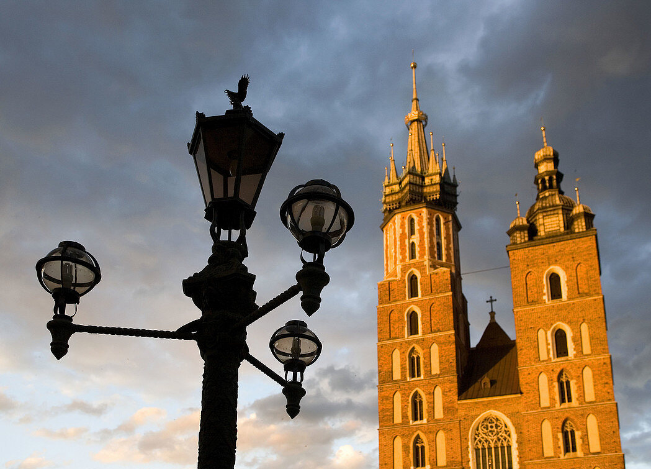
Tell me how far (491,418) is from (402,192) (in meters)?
14.8

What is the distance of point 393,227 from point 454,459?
14.0 m

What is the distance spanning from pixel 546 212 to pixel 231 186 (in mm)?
37767

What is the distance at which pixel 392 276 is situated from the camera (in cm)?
4129

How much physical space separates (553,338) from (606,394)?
12.3 feet

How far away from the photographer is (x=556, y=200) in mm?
41537

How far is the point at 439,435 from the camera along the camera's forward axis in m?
35.9

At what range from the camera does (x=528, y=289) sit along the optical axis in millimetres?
38281

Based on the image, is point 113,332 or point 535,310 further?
point 535,310

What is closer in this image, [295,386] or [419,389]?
[295,386]

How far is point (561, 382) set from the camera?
3527 centimetres

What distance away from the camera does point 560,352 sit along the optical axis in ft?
119

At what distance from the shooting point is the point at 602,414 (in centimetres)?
3374

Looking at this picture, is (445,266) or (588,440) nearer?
(588,440)

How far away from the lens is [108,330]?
17.6ft

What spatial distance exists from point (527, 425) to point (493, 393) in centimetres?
234

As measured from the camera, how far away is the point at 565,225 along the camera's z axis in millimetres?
40199

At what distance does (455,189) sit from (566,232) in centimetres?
852

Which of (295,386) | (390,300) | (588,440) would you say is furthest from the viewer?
(390,300)

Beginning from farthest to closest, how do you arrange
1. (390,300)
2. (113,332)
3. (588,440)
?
(390,300) → (588,440) → (113,332)

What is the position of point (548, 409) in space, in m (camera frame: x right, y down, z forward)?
(10.66, 8.35, 34.68)

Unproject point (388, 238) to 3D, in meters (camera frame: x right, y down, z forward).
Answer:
(3.74, 0.22, 43.34)

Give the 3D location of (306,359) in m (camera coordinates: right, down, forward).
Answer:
(-0.19, 1.29, 7.51)
